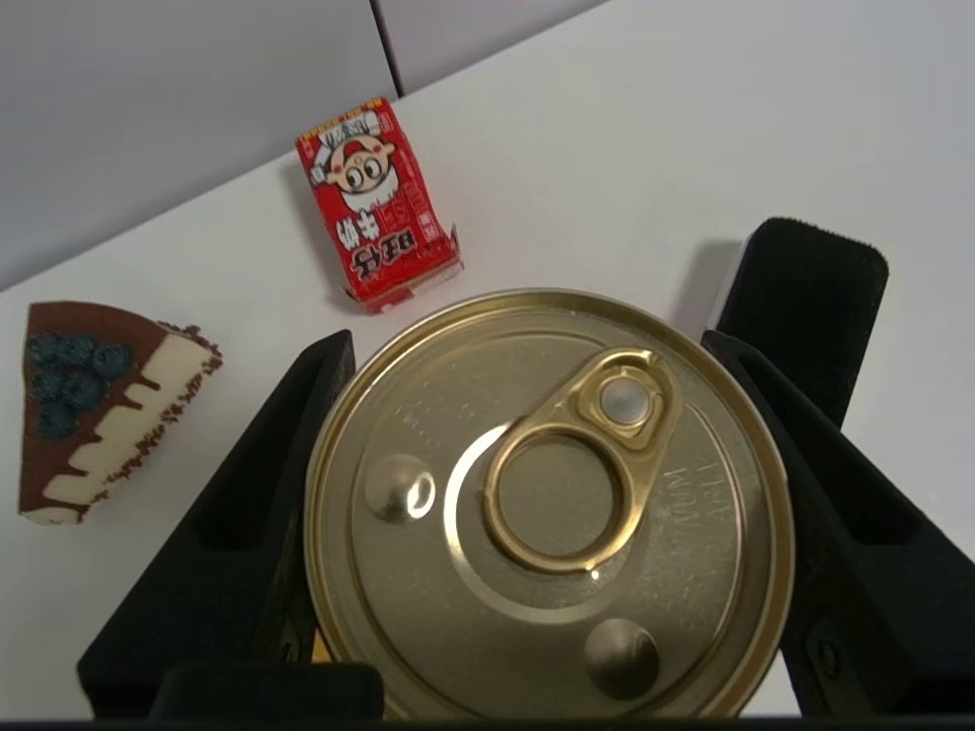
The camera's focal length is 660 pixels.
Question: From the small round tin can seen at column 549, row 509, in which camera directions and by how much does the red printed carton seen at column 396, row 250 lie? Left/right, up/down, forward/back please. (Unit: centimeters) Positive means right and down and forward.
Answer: -4.3, -7.1, 20.9

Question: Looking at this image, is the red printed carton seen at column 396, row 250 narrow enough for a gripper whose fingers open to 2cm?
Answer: no

